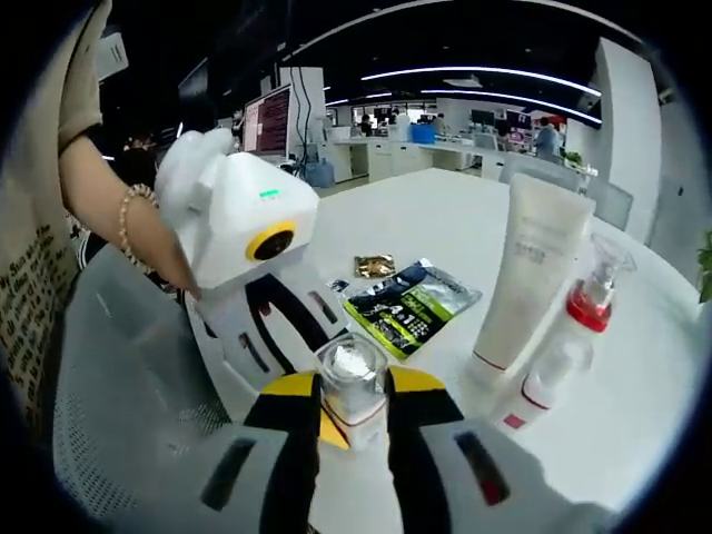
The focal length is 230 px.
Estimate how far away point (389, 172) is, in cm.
273.0
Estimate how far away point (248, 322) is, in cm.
12.5
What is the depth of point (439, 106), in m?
4.232
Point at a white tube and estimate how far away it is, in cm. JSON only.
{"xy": [547, 223], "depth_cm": 10.2}
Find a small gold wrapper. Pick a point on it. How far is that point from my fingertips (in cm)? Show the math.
Where the fingertips would meet: at (373, 362), depth ≈ 12.8 cm
Small gold wrapper: at (369, 266), depth ≈ 37.0 cm
Forward = object depth - fingertip depth = 37.0 - 12.8 = 24.2 cm
Right of the fingertips ≈ 1.5 cm
Down from the fingertips ≈ -5.6 cm
Straight-line distance = sqrt(forward^2 + right^2 + down^2) = sqrt(24.2^2 + 1.5^2 + (-5.6)^2) = 24.9 cm
